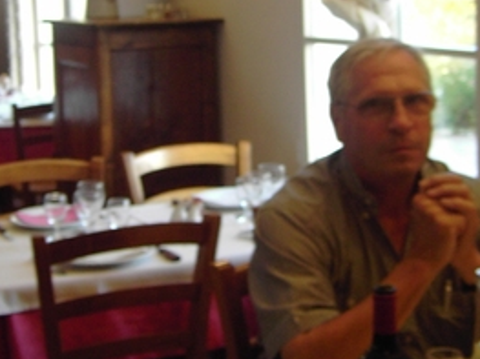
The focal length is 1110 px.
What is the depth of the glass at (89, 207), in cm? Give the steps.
Endpoints: (89, 180), (89, 229)
Actual size ≈ 13.7 cm
Size in the image = 229 − 180 = 49 px
Distance = focal length × actual size ÷ size in the image = 1110 × 13.7 ÷ 49 = 310.3 cm
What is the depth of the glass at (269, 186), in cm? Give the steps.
Endpoints: (261, 162), (261, 204)
Actual size ≈ 11.5 cm
Size in the image = 204 − 162 = 42 px
Distance = focal length × actual size ÷ size in the image = 1110 × 11.5 ÷ 42 = 303.9 cm
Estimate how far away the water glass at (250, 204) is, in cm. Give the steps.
Endpoints: (247, 173), (252, 230)
Actual size ≈ 15.5 cm
Size in the image = √((252 − 247)² + (230 − 173)²) = 57 px
Distance = focal length × actual size ÷ size in the image = 1110 × 15.5 ÷ 57 = 301.8 cm
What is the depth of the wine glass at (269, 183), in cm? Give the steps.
Endpoints: (261, 162), (261, 203)
Actual size ≈ 11.4 cm
Size in the image = 203 − 162 = 41 px
Distance = focal length × actual size ÷ size in the image = 1110 × 11.4 ÷ 41 = 308.6 cm
